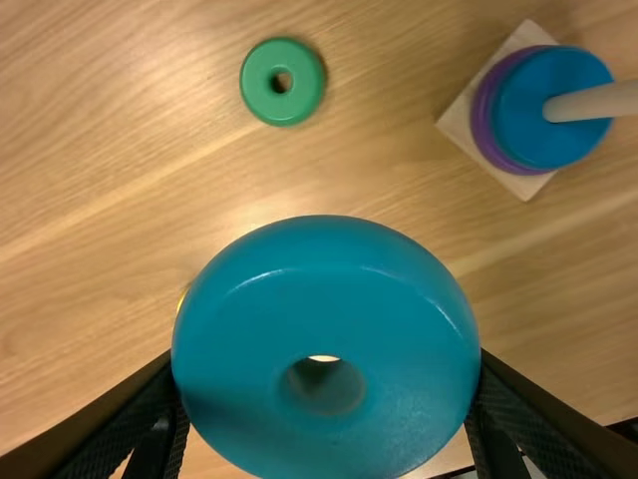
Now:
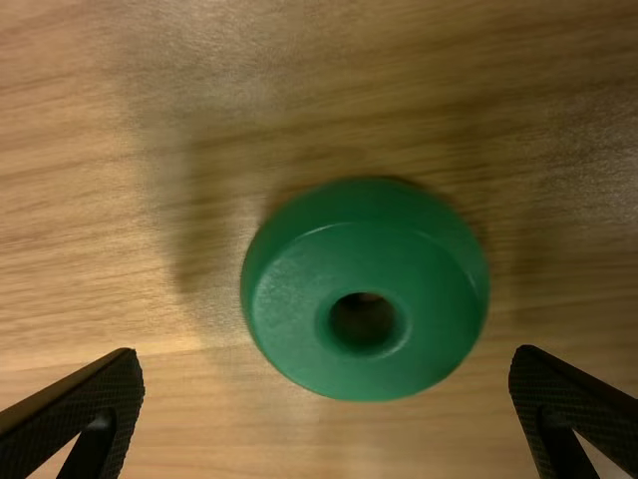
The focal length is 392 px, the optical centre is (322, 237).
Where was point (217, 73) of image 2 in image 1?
[225, 23]
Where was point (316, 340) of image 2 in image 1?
[268, 92]
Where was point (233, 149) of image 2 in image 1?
[233, 46]
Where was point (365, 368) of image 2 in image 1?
[287, 99]
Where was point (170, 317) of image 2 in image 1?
[220, 126]
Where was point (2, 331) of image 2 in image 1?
[153, 156]
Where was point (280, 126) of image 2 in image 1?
[246, 34]
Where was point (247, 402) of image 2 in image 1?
[257, 168]
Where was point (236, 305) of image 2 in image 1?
[244, 112]
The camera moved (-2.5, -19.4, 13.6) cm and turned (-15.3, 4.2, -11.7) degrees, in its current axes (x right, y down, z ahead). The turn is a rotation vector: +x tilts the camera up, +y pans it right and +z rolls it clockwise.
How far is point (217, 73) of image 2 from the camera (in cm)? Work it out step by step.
Same point in image 1: (225, 23)
Lens distortion: small
With the camera's turn undone = (225, 23) rotated by (15.3, -4.2, 11.7) degrees = (238, -171)
Parallax in y = -171 - 73 = -244 px
Pixels from centre = -171 - 237 = -408 px
Depth = (focal length * move down - pixels from centre * move ahead) / parallax = (392 * (-19.4) - (-408) * 13.6) / (-244) = (-7604.8 - (-5548.8)) / (-244) = -2056 / (-244) = 8.4 cm
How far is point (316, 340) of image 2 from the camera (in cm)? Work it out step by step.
Same point in image 1: (268, 92)
Lens distortion: small
With the camera's turn undone = (268, 92) rotated by (15.3, -4.2, 11.7) degrees = (275, -59)
Parallax in y = -59 - 340 = -399 px
Pixels from centre = -59 - 237 = -296 px
Depth = (focal length * move down - pixels from centre * move ahead) / parallax = (392 * (-19.4) - (-296) * 13.6) / (-399) = (-7604.8 - (-4025.6)) / (-399) = -3579.2 / (-399) = 9.0 cm
